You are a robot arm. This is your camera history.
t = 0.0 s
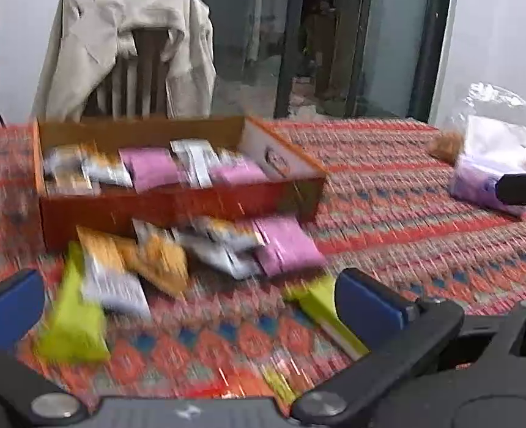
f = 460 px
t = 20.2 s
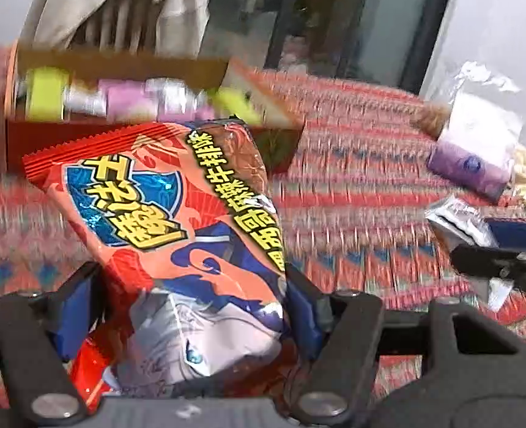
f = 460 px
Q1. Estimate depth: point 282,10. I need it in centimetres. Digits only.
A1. 220.1

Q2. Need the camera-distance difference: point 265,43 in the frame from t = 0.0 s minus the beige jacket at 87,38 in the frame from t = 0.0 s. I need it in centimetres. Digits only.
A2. 145.3

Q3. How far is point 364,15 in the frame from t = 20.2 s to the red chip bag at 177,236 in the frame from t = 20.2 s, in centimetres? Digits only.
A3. 267.8

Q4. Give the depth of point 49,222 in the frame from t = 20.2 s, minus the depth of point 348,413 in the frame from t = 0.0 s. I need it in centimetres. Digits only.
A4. 29.4

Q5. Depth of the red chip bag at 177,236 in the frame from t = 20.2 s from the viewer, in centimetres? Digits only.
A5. 13.1

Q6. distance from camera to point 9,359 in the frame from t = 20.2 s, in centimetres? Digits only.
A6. 6.9

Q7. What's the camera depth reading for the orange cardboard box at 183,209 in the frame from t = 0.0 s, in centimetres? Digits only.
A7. 45.4

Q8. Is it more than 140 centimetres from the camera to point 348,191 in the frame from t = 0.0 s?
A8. no

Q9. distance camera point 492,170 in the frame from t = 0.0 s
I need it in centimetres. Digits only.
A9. 65.7

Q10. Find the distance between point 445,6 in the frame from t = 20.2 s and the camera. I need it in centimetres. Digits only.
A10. 256.6

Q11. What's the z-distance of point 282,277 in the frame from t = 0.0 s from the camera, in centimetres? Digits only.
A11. 45.2

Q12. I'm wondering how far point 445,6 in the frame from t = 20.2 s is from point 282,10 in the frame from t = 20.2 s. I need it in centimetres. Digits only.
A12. 118.3

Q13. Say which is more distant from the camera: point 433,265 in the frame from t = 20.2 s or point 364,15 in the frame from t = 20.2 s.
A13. point 364,15 in the frame from t = 20.2 s

